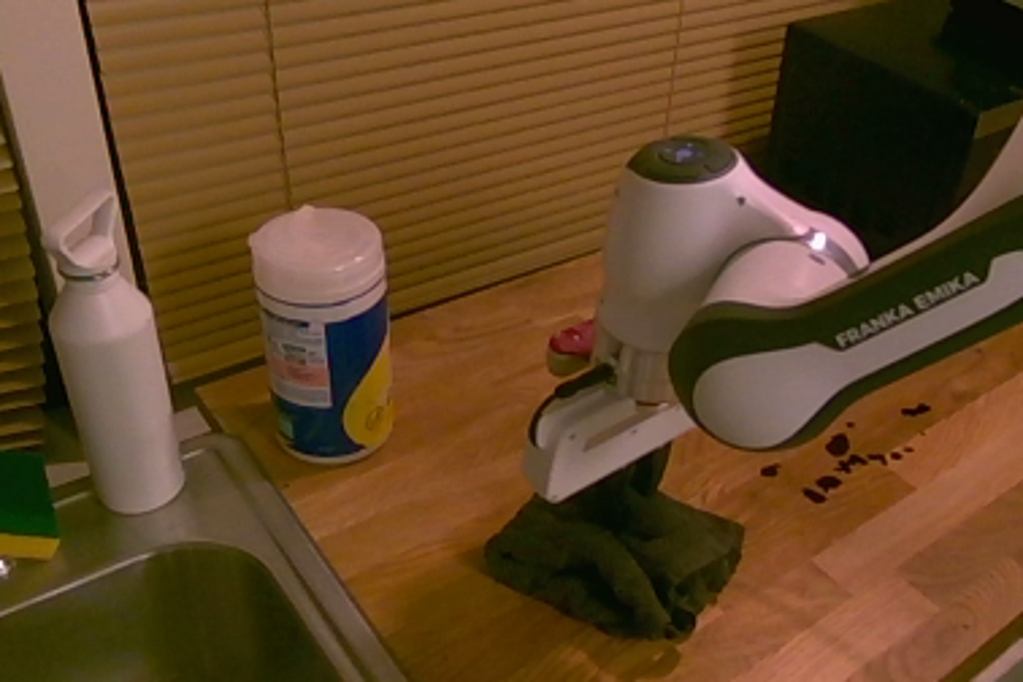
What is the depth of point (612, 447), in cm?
78.9
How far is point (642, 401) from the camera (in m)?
0.778
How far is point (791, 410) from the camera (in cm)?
61.2
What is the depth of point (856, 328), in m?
0.583
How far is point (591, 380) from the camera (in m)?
0.751
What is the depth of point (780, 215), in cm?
68.4
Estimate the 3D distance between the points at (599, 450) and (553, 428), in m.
0.047
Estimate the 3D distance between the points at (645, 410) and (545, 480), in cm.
9.0
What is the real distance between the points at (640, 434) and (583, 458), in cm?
5.4
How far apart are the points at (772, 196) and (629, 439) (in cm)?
22.0
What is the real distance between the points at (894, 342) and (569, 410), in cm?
25.4
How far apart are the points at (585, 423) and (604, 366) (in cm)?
4.3
